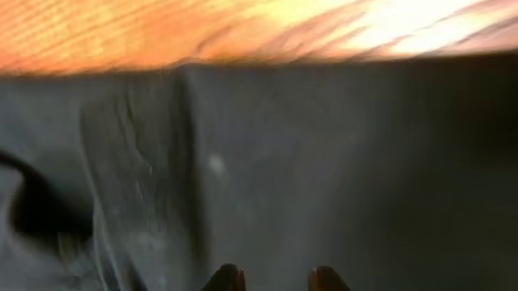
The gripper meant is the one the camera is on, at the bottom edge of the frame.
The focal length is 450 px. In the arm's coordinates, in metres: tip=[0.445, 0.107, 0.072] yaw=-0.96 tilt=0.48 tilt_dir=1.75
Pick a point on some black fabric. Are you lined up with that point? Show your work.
Black fabric: at (78, 188)
Where the gripper would land: (363, 178)
Error right in the picture: about -0.140 m
Error up in the picture: about -0.028 m
Picture right, in the arm's axes = (cos(yaw), sin(yaw)) = (cos(-0.96), sin(-0.96)) = (0.574, -0.819)
Picture up, in the arm's axes = (-sin(yaw), cos(yaw)) = (0.819, 0.574)
Move = error right * picture right + error up * picture up = -0.140 * (0.574, -0.819) + (-0.028) * (0.819, 0.574) = (-0.103, 0.099) m
Goal = tip + move = (0.445, 0.107) + (-0.103, 0.099) = (0.342, 0.206) m
Length of the move = sqrt((-0.103)^2 + 0.099^2) = 0.143 m
Lined up (within 0.02 m)? 0.143 >= 0.02, so no
